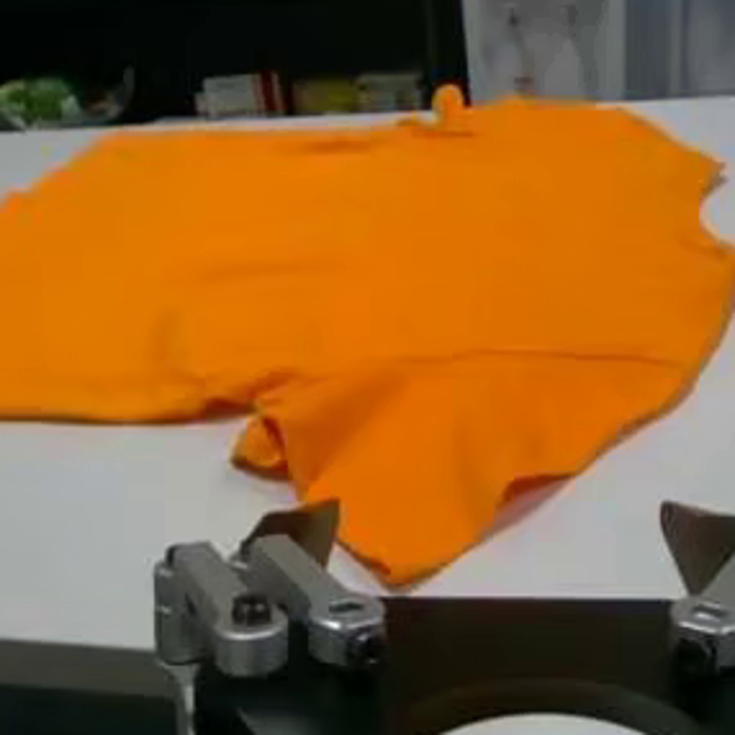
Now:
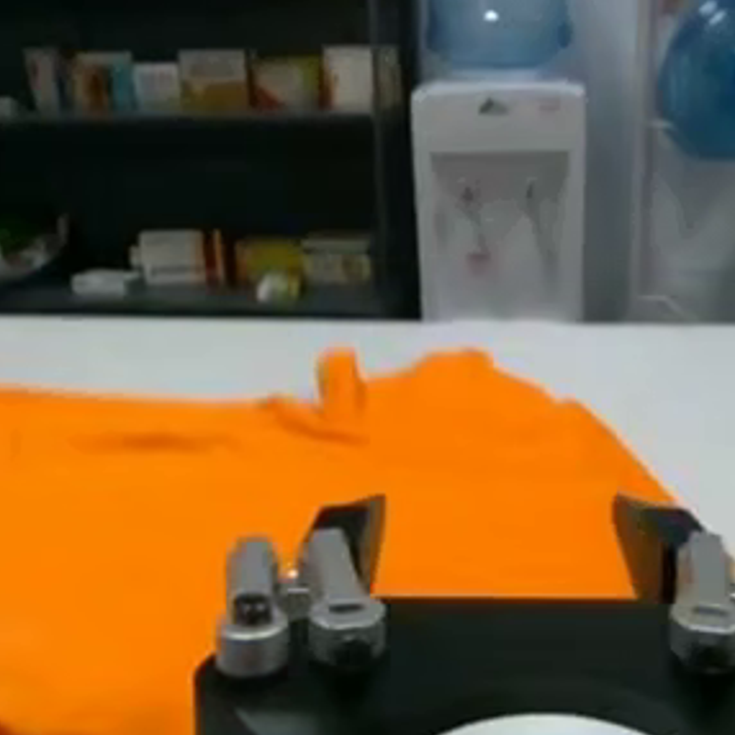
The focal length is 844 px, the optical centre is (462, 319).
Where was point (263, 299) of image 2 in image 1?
hidden
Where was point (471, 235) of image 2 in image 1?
[517, 59]
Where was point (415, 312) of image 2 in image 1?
hidden
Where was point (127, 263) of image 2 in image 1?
[193, 110]
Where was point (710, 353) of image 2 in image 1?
out of view
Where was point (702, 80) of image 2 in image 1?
out of view
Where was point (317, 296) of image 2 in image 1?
hidden
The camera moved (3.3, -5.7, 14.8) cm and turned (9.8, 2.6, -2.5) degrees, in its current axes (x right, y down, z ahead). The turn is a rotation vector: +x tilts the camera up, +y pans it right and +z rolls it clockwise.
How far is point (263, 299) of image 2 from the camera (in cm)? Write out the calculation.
Match in image 1: hidden, so can't triangulate
Depth by eye ≈ 179.1 cm
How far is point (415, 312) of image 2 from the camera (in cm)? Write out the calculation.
Match in image 1: hidden, so can't triangulate
Depth by eye ≈ 184.3 cm
